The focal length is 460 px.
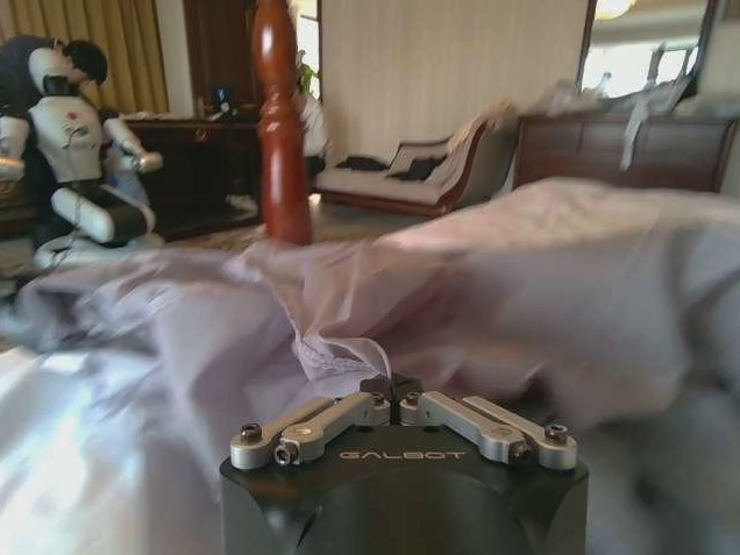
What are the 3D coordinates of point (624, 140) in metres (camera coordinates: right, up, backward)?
(1.520, 0.823, -2.728)

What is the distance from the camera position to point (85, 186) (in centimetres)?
228.1

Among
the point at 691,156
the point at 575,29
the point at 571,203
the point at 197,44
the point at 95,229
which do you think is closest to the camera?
the point at 571,203

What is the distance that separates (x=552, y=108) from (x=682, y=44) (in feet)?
2.71

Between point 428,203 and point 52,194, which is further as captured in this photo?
point 428,203

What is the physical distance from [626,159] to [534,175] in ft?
1.83

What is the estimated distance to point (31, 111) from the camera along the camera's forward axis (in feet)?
7.05

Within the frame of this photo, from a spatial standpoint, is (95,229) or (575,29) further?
(575,29)

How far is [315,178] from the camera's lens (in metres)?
3.93

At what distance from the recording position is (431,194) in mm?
3287

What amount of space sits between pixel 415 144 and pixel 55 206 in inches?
110.17

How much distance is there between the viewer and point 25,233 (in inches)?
123.54

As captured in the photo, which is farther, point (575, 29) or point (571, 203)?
point (575, 29)

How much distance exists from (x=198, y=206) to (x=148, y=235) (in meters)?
1.32

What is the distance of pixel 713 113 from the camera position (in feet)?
8.10

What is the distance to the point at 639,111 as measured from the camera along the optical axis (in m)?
2.63

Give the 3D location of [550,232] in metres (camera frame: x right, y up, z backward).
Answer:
(0.366, 0.092, -0.925)

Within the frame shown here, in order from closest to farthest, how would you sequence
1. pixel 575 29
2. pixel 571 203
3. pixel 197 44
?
pixel 571 203
pixel 575 29
pixel 197 44

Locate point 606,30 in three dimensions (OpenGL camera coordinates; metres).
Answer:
(1.567, 1.636, -3.019)

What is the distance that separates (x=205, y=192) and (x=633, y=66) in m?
3.17

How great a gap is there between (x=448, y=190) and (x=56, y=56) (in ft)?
7.78

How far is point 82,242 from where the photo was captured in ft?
7.28

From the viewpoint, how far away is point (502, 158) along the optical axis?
11.037 ft
